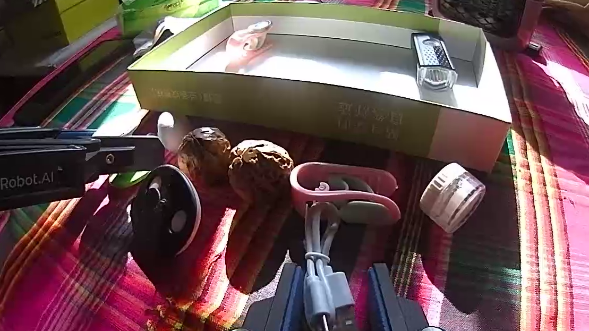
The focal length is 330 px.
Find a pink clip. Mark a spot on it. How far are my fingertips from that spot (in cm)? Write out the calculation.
Where the fingertips would meet: at (333, 282), depth ≈ 12.9 cm
Pink clip: at (311, 174), depth ≈ 14.8 cm
Ahead = object depth − fingertip depth = 14.8 − 12.9 = 1.9 cm
Right of the fingertips ≈ -1.0 cm
Down from the fingertips ≈ -4.4 cm
Total distance = √(ahead² + right² + down²) = √(1.9² + (-1.0)² + (-4.4)²) = 4.9 cm
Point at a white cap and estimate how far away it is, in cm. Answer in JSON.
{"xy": [453, 193], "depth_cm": 13.0}
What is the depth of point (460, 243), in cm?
14.1
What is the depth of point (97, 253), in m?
0.135
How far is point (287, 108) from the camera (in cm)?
17.6
